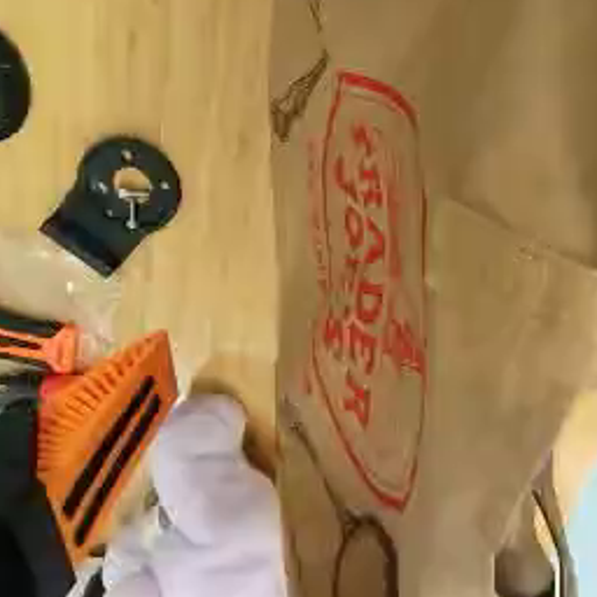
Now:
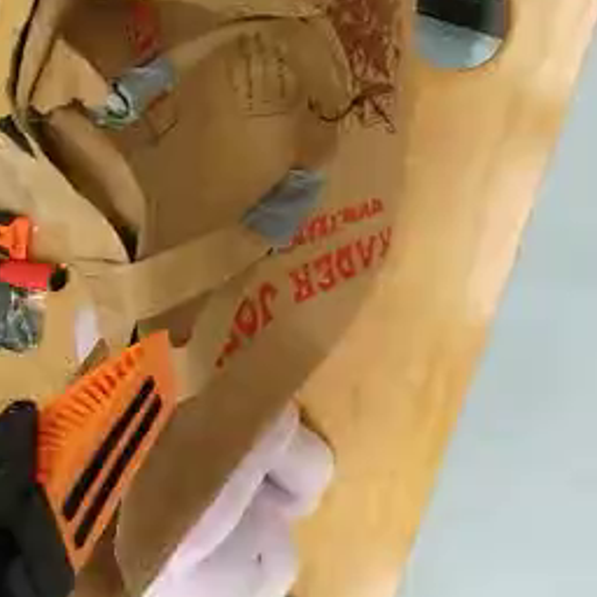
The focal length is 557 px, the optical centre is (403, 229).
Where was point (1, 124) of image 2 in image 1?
[45, 228]
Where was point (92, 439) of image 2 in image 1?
on the gripper
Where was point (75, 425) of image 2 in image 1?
on the gripper
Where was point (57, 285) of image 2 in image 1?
hidden
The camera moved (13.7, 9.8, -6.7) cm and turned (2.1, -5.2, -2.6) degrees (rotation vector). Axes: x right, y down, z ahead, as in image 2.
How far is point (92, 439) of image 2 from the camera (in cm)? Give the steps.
In image 1: it moves with the camera, so can't triangulate
Depth by eye ≈ 13.0 cm
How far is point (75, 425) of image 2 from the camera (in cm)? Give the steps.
In image 1: it moves with the camera, so can't triangulate
Depth by eye ≈ 13.0 cm
